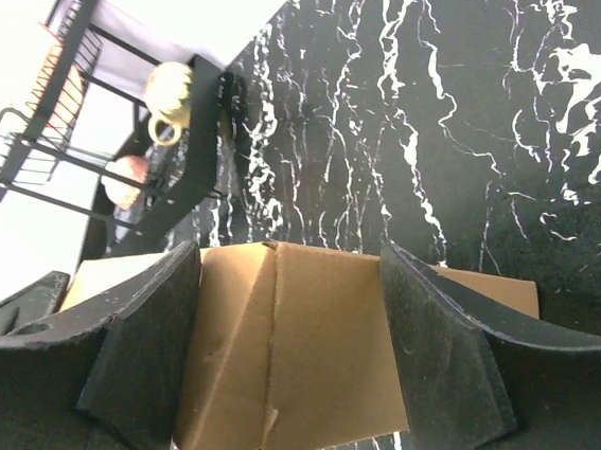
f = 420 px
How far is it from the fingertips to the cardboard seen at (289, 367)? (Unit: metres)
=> 0.040
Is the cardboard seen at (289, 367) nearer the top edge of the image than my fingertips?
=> no
